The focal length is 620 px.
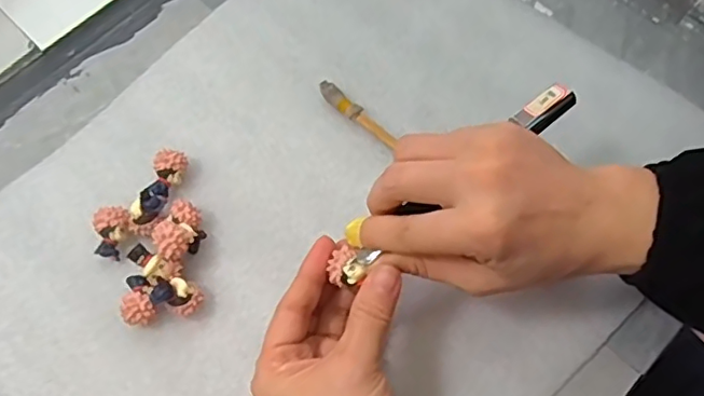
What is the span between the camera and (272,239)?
371mm

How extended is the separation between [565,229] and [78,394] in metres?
0.27

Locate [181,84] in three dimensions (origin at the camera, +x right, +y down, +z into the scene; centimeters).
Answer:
(-11.4, -7.6, 41.8)

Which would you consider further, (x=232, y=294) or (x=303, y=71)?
(x=303, y=71)

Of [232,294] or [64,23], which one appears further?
[64,23]

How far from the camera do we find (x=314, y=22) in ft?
1.42

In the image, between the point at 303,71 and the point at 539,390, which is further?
the point at 303,71

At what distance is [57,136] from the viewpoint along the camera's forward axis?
408mm

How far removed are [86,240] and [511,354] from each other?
25.6 centimetres

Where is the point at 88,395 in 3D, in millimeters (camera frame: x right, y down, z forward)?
(-144, 108, 338)

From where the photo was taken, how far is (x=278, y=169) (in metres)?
0.39

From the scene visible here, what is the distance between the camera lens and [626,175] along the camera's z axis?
0.29 meters

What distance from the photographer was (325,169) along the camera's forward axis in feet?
1.27

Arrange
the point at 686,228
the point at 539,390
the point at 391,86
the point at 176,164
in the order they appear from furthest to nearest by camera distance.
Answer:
the point at 391,86, the point at 176,164, the point at 539,390, the point at 686,228

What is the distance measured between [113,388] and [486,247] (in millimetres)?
221

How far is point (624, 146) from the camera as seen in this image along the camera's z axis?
383 mm

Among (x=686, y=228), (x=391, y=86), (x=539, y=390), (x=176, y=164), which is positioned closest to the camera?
(x=686, y=228)

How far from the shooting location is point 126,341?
35.0 centimetres

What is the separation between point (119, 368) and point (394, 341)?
0.15 meters

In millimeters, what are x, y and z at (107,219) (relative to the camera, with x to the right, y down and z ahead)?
(-141, 12, 358)

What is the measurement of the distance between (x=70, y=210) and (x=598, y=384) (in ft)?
1.07

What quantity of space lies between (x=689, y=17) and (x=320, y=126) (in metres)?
0.26

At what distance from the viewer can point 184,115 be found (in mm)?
407
